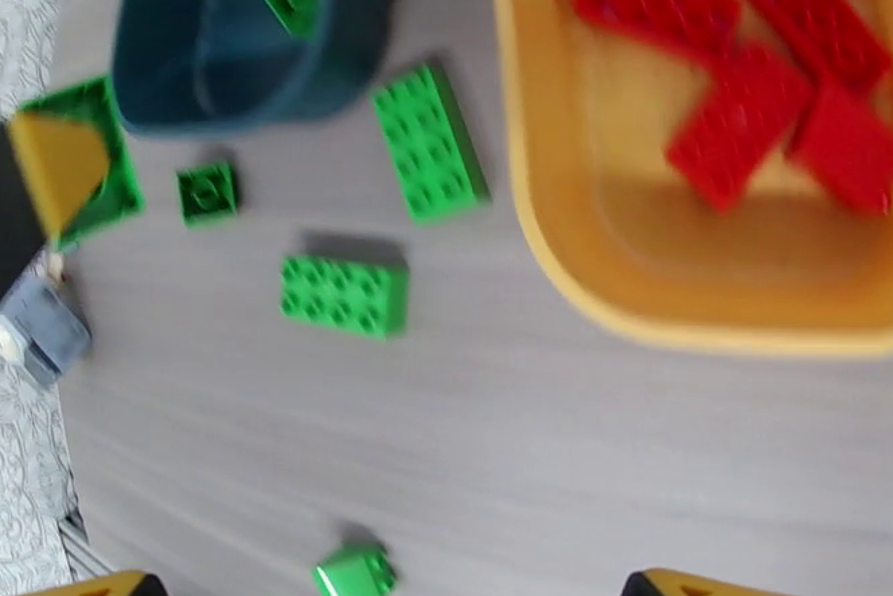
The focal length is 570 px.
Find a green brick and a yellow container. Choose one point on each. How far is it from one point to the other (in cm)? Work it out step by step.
Green brick: pixel (432, 151), depth ~ 22.9 cm
Yellow container: pixel (783, 276), depth ~ 17.9 cm
Gap across the image ~ 14.4 cm
Depth gap = 22.9 - 17.9 = 5.0 cm
Distance = sqrt(gap across the image**2 + depth gap**2) = sqrt(14.4**2 + 5.0**2) = 15.2 cm
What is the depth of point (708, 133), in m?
0.169
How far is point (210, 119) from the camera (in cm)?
30.6
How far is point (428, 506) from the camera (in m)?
0.286
